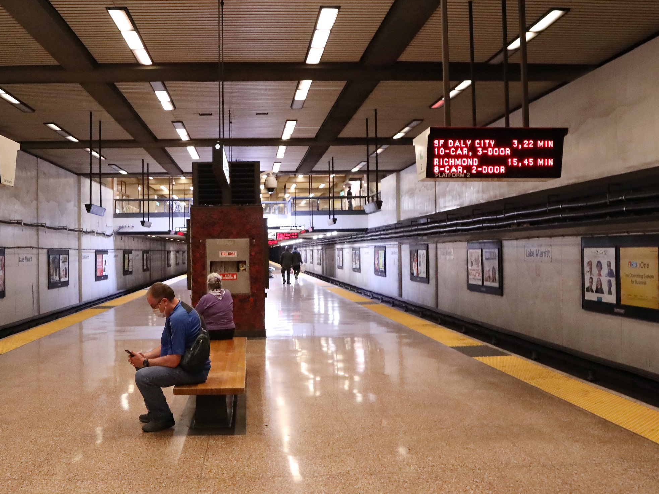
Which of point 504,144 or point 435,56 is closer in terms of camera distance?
point 504,144

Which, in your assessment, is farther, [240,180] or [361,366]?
[240,180]

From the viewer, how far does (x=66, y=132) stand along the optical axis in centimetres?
1101

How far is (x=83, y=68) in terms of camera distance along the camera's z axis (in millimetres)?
7170

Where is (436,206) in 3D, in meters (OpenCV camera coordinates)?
(2.65, -1.03, 13.81)

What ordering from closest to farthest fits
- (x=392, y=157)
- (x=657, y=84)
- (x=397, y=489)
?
(x=397, y=489)
(x=657, y=84)
(x=392, y=157)

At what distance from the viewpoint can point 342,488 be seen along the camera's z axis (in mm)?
3542

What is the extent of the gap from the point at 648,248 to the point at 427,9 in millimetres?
3835

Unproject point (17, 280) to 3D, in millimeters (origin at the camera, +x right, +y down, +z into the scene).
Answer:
(-7083, 766, 11449)

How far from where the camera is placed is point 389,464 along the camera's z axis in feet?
13.0

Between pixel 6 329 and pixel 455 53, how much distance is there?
33.4 ft

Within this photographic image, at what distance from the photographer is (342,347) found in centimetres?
877

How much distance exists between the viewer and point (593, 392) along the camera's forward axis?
6.11m

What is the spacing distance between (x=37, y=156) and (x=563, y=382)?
12.6 metres

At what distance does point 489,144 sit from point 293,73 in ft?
13.0

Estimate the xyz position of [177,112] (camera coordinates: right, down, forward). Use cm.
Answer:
(-295, -260, 1002)

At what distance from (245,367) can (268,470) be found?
2233mm

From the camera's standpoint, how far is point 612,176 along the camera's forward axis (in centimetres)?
746

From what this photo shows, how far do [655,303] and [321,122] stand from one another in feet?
23.1

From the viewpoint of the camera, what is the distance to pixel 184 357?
4.39m

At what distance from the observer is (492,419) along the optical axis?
201 inches

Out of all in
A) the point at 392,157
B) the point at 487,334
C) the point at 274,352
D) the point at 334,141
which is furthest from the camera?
the point at 392,157

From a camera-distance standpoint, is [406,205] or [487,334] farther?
[406,205]
